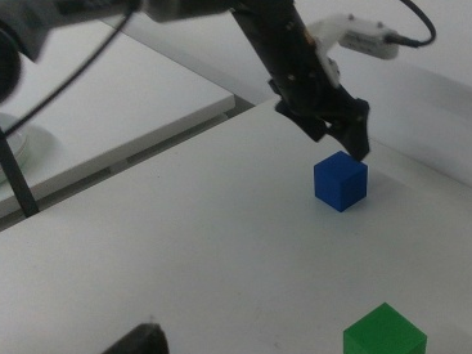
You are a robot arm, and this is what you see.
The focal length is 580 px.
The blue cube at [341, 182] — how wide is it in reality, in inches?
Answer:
A grasp on the blue cube at [341, 182] requires a jaw opening of about 2.7 in.
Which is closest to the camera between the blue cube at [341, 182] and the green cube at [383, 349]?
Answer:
For the blue cube at [341, 182] versus the green cube at [383, 349], closer to the camera is the green cube.
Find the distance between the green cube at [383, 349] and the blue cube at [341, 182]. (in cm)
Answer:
The direct distance between the green cube at [383, 349] and the blue cube at [341, 182] works out to 30.5 cm.
